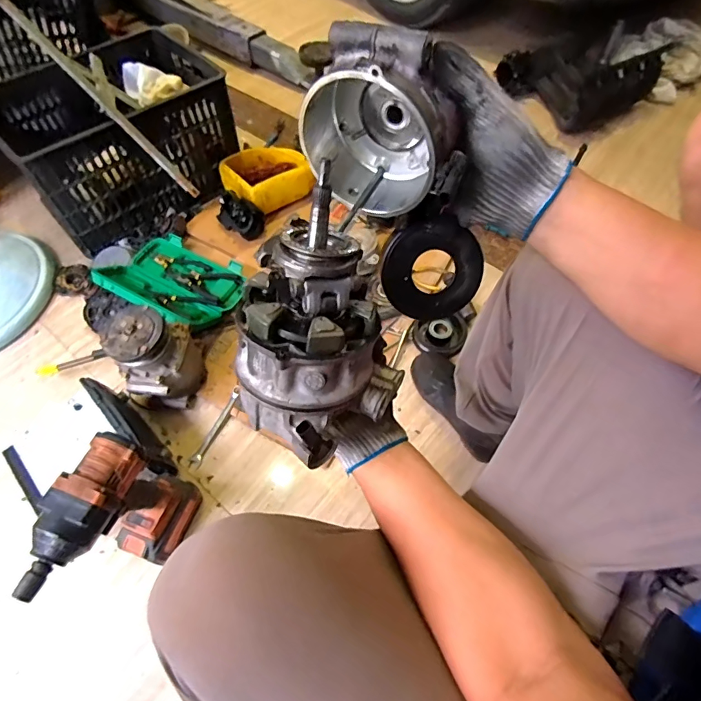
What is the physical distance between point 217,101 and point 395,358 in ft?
2.512

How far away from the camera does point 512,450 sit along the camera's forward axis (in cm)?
39.5

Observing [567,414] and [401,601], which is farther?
[567,414]

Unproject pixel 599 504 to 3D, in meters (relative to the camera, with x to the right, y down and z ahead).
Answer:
(0.212, 0.131, 0.369)

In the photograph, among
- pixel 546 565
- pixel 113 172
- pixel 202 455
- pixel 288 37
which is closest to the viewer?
pixel 546 565

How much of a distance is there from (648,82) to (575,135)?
33.2 centimetres

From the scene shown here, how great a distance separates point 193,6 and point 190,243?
1.085 m

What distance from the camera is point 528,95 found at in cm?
147.0

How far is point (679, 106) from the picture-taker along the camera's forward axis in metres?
1.518

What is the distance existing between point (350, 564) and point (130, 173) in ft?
3.467

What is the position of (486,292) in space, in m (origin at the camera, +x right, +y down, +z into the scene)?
(0.316, -0.136, 1.010)

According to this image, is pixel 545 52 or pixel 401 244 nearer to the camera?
pixel 401 244

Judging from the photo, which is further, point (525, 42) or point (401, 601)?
point (525, 42)

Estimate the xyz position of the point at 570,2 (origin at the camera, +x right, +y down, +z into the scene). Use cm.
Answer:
(76.0, -119.8, 150.0)

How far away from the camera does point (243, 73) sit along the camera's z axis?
1543 mm

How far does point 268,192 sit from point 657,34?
5.642 ft

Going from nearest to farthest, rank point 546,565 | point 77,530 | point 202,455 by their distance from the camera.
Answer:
point 546,565 < point 77,530 < point 202,455

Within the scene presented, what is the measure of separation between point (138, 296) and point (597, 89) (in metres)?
1.433

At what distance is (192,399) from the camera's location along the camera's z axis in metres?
0.897

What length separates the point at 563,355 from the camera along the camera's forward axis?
0.387 m

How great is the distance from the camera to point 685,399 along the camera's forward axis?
367 millimetres

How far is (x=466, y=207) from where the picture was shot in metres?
0.359

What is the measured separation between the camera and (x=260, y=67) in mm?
1553
